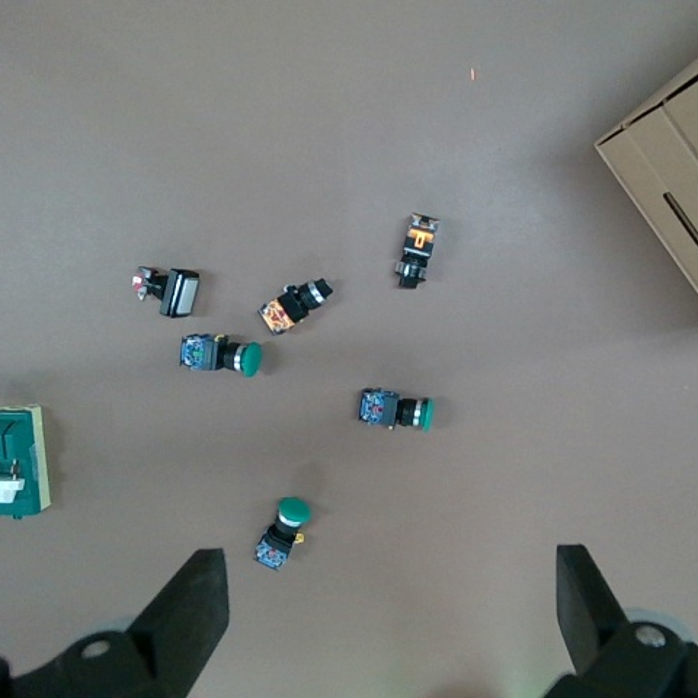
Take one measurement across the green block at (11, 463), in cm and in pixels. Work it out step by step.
Real size ≈ 12.4 cm
Edges: (6, 407), (17, 518)
Apparent size = √((17 - 6)² + (518 - 407)²) = 112 px
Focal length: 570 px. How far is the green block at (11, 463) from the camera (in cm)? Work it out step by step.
Depth = focal length × real size / apparent size = 570 × 12.4 / 112 = 63.1 cm
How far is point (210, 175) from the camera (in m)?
0.594
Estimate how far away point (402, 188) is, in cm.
59.8
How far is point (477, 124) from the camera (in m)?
0.588
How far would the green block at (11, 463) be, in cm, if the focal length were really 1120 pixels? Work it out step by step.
Depth = focal length × real size / apparent size = 1120 × 12.4 / 112 = 124.0 cm
